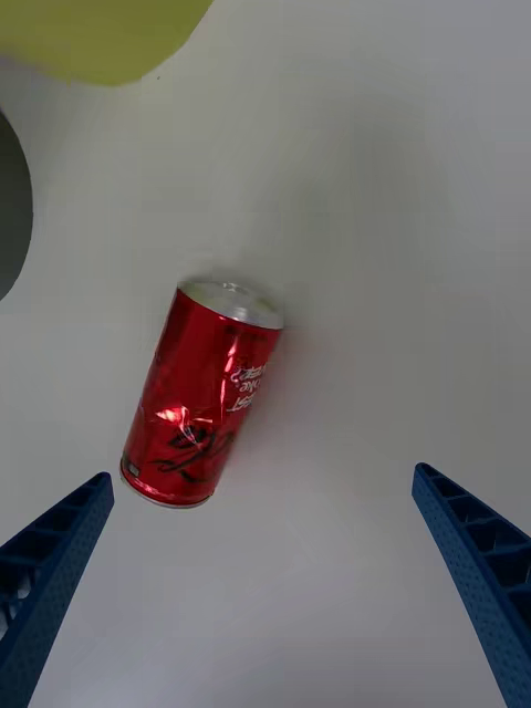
i need the depth for the can
Report lengths in cm. Just the number.
=> 19.0
Given 60 centimeters, is the point at (143, 342) nearer the camera than that? Return a boolean.
=> true
Work out how far the point at (201, 143) is from the point at (38, 44). Report lengths in cm. Just the number.
=> 8.4
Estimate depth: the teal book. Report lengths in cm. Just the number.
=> not in view
